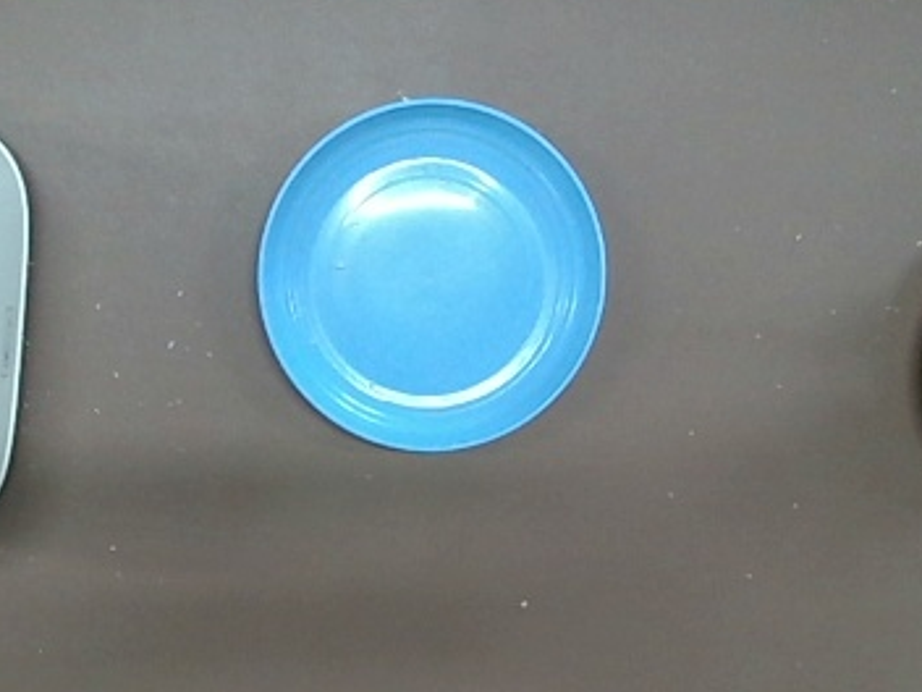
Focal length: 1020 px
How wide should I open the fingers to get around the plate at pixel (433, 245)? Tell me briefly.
Width-wise, the plate at pixel (433, 245) comes in at 197 mm.
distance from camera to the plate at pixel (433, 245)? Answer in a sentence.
The image puts the plate at pixel (433, 245) at a depth of 589 mm.
